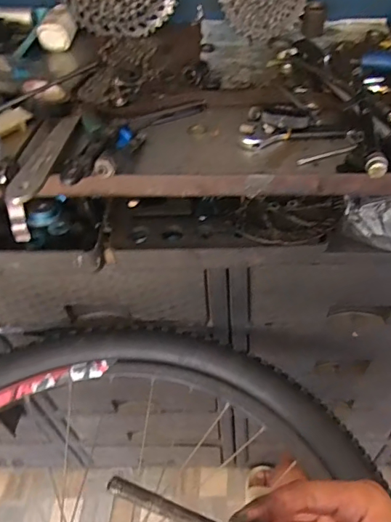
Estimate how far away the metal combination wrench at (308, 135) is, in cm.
48.3
